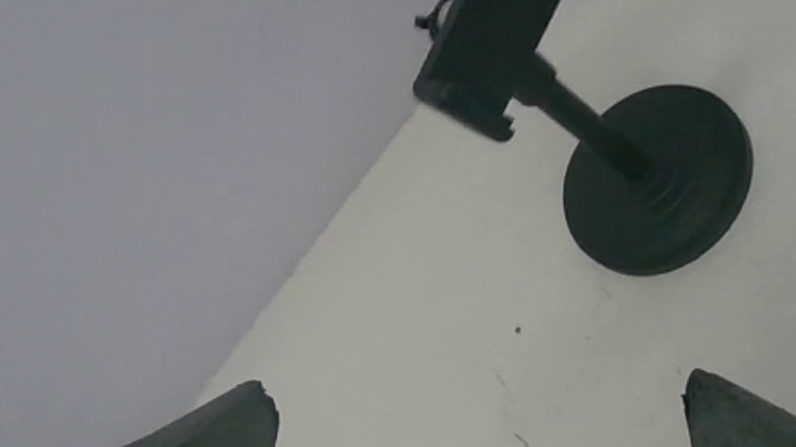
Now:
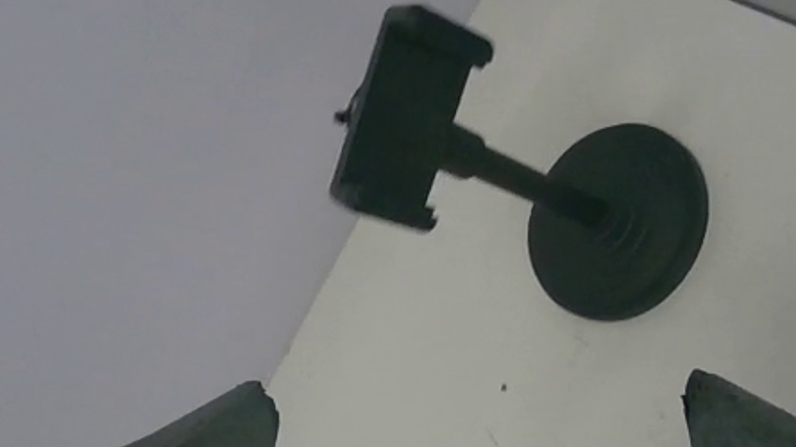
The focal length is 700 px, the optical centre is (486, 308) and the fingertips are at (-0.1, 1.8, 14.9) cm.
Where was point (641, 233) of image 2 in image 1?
[682, 192]
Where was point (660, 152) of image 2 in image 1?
[712, 118]
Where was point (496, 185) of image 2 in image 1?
[555, 119]
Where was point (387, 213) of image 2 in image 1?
[470, 116]
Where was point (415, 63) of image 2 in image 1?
out of view
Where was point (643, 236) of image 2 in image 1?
[683, 196]
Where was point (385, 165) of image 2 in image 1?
[472, 68]
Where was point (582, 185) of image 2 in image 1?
[632, 135]
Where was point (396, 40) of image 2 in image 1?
out of view
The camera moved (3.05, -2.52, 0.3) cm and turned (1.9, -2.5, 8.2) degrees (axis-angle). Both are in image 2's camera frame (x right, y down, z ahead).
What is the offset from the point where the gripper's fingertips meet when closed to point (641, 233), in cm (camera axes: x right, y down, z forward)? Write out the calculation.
Match in image 1: (682, 192)
Lens distortion: small
Without the rotation = (682, 192) rotated by (-1.9, 2.5, -8.2) degrees = (697, 185)
Parallax in x = 697 - 641 = 56 px
Pixels from centre = 697 - 486 = 211 px
Depth = (focal length * move right - pixels from centre * move ahead) / parallax = (700 * 3.05 - 211 * 0.3) / 56 = (2135 - 63.3) / 56 = 2071.7 / 56 = 37.0 cm
Right of the camera = (x - centre x) * depth / focal length = (641 - 486) * 37.0 / 700 = 8.2 cm
Down from the camera = (y - centre y) * depth / focal length = (233 - 308) * 37.0 / 700 = -4.0 cm
From the fingertips = (right, down, depth) - fingertips = (8.2, -4.0, 37.0) - (-0.1, 1.8, 14.9) = (8.3, -5.8, 22.1) cm
Between the fingers? no
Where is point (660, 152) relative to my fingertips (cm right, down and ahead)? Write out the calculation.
Match in image 1: (712, 118)
Lens distortion: small
Without the rotation = (712, 118) rotated by (-1.9, 2.5, -8.2) degrees = (716, 108)
Parallax in x = 716 - 660 = 56 px
Pixels from centre = 716 - 486 = 230 px
Depth = (focal length * move right - pixels from centre * move ahead) / parallax = (700 * 3.05 - 230 * 0.3) / 56 = (2135 - 69) / 56 = 2066 / 56 = 36.9 cm
Right of the camera = (x - centre x) * depth / focal length = (660 - 486) * 36.9 / 700 = 9.2 cm
Down from the camera = (y - centre y) * depth / focal length = (152 - 308) * 36.9 / 700 = -8.2 cm
From the fingertips = (right, down, depth) - fingertips = (9.2, -8.2, 36.9) - (-0.1, 1.8, 14.9) = (9.3, -10.0, 22.0) cm
Between the fingers? no
